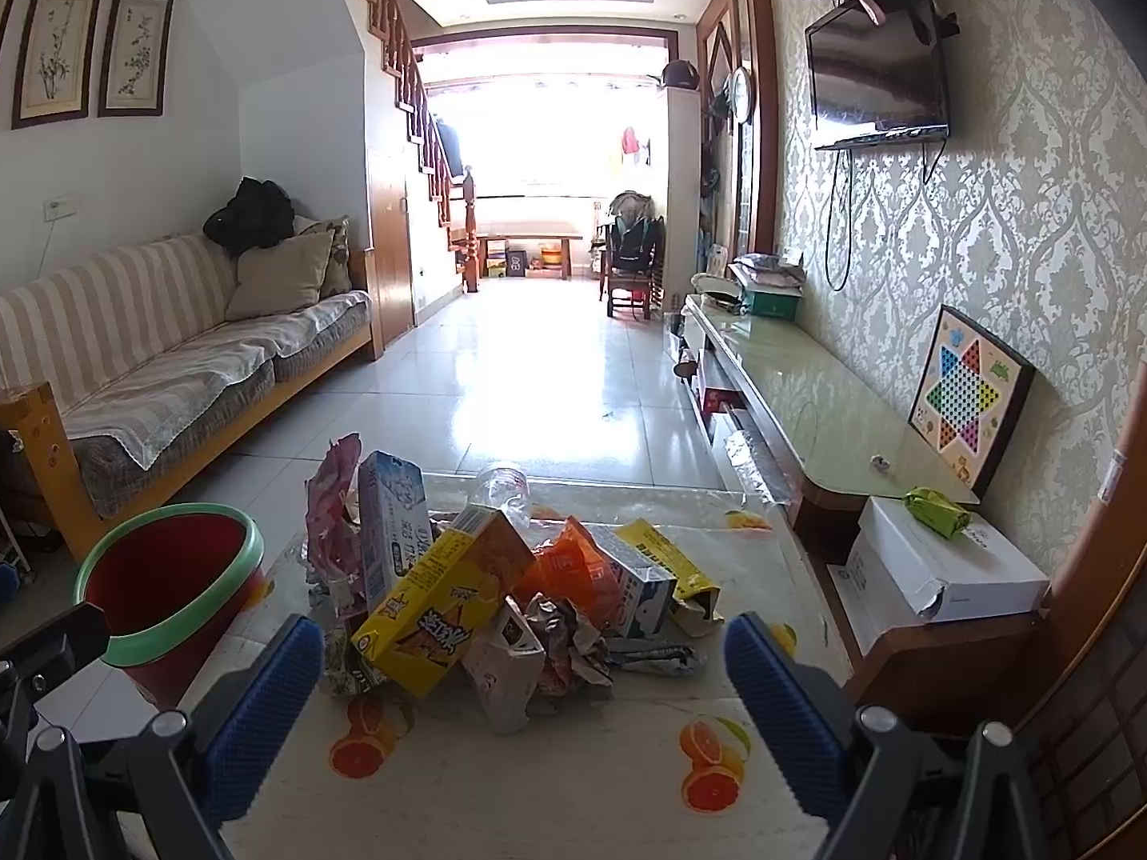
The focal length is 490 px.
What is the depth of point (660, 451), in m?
1.604
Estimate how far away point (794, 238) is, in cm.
156.5
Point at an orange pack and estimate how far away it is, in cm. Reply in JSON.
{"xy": [576, 569], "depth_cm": 37.1}
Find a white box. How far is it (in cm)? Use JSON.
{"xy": [944, 561], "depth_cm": 47.7}
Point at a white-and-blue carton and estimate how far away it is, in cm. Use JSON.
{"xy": [392, 529], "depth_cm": 36.5}
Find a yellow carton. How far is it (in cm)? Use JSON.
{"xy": [440, 609], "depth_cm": 30.3}
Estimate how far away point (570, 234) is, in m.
4.426
